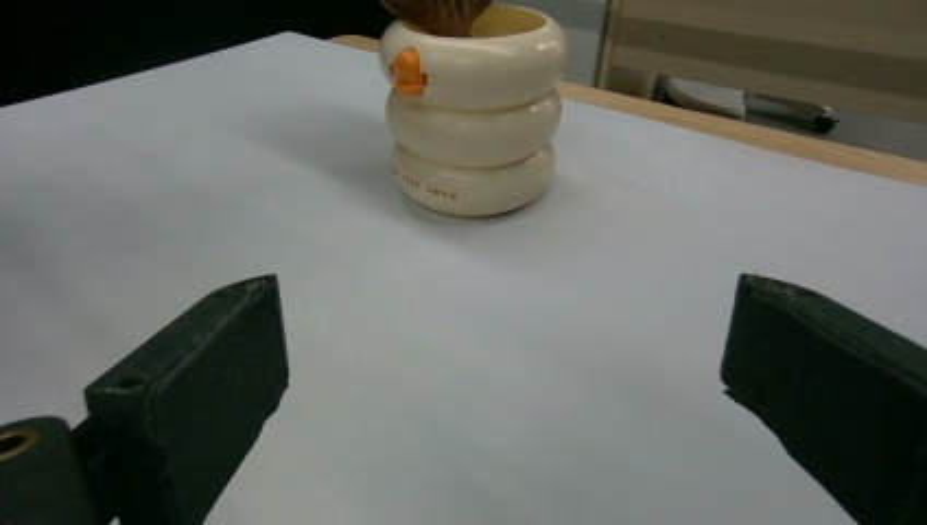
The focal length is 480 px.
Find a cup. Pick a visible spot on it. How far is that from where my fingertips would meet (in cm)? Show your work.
Where the fingertips would meet: at (500, 289), depth: about 11.2 cm
Cup: at (471, 108), depth: about 23.9 cm
Forward = object depth - fingertip depth = 23.9 - 11.2 = 12.7 cm
Right of the fingertips: about -0.4 cm
Down from the fingertips: about -8.4 cm
Total distance = sqrt(forward^2 + right^2 + down^2) = sqrt(12.7^2 + (-0.4)^2 + (-8.4)^2) = 15.2 cm
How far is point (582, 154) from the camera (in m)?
0.346
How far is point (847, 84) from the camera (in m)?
1.117
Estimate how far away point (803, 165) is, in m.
0.331
